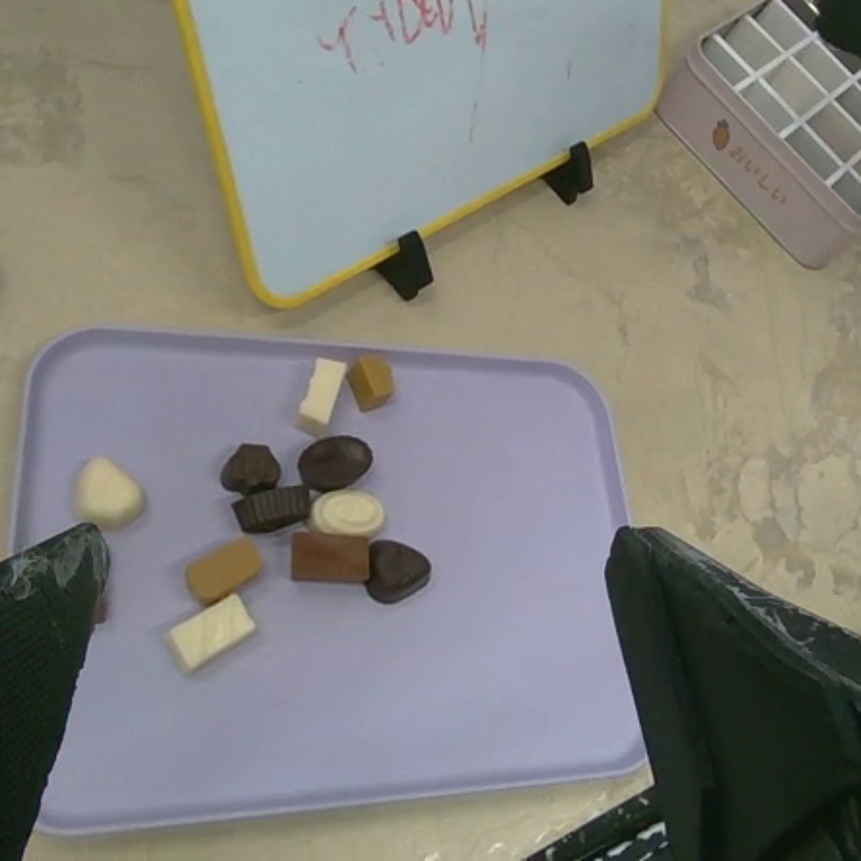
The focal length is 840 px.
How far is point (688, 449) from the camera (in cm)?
50.3
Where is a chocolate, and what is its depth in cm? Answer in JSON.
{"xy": [331, 514], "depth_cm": 39.6}
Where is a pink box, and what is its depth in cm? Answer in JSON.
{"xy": [770, 170], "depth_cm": 58.2}
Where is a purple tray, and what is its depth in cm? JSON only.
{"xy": [496, 667], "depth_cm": 40.6}
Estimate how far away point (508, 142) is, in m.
0.490
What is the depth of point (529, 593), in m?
0.427
